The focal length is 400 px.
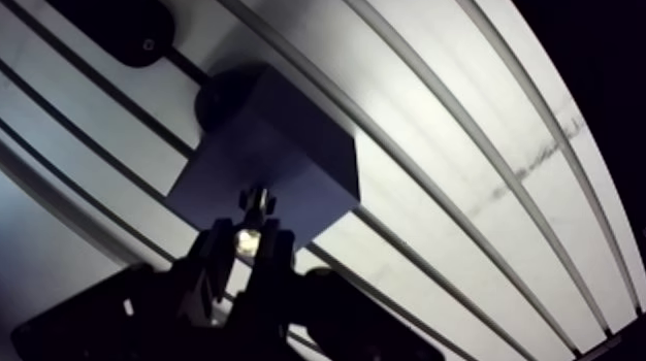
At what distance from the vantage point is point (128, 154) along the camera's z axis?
0.266 m

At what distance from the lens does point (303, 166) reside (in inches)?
7.44

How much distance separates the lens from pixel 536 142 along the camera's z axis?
0.831ft

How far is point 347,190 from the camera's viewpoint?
0.196 metres

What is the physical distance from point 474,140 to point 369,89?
0.268 ft

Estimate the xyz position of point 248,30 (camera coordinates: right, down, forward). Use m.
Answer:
(-0.044, -0.090, 0.222)

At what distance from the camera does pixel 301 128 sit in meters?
0.201

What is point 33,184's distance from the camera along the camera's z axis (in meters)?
0.279

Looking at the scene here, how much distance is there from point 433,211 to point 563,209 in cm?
11.7

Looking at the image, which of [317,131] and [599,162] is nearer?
[317,131]

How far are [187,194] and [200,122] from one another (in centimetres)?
6.1

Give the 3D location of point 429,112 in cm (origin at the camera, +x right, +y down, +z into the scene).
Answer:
(6.9, -4.4, 24.6)

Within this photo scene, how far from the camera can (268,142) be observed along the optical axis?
183mm

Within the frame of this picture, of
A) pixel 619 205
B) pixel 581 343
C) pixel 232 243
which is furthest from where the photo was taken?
pixel 581 343

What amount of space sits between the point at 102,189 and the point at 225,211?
149mm

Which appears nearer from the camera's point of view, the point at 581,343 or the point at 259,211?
the point at 259,211

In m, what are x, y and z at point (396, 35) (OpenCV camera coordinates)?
(0.045, -0.089, 0.228)

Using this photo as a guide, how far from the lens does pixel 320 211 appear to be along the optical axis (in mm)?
203

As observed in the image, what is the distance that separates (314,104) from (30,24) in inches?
8.63

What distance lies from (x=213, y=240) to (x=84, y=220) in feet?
0.739

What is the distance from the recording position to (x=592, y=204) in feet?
0.940

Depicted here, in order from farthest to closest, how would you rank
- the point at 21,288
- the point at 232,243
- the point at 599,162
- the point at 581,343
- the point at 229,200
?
the point at 581,343, the point at 21,288, the point at 599,162, the point at 229,200, the point at 232,243
